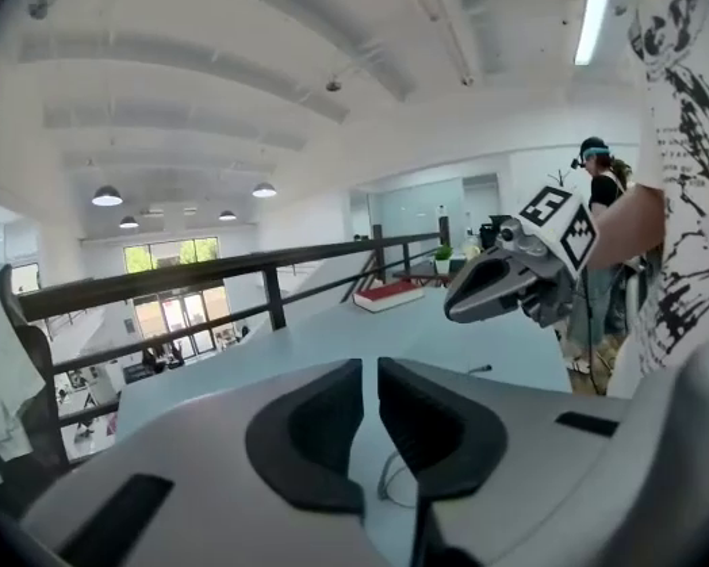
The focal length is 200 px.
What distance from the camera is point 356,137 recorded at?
4000 millimetres

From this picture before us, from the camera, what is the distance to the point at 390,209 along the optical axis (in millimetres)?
5632

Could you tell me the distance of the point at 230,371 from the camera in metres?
0.480

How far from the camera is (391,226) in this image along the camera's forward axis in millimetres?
5719

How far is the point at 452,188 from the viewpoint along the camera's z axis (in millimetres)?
4676

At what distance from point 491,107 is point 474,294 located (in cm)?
416.7

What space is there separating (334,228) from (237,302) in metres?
3.535

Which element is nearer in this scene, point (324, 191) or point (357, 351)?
point (357, 351)

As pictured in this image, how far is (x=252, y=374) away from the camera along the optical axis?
0.470m

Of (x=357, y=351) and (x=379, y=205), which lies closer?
(x=357, y=351)

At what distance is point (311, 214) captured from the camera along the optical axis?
206.90 inches

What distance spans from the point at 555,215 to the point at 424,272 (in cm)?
149.0

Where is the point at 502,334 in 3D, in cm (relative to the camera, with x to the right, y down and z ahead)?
(39.6, 14.8, 46.8)

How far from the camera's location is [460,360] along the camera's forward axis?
0.418 m

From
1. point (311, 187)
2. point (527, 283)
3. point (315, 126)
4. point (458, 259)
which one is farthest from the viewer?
point (311, 187)

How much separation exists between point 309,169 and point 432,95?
3529mm

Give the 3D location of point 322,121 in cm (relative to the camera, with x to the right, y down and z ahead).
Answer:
(-80.1, -374.2, 386.8)

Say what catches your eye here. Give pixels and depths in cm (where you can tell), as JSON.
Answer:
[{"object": "dark railing", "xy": [211, 278], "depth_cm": 70.2}, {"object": "red book", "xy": [393, 292], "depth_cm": 87.6}, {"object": "glasses", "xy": [482, 368]}]
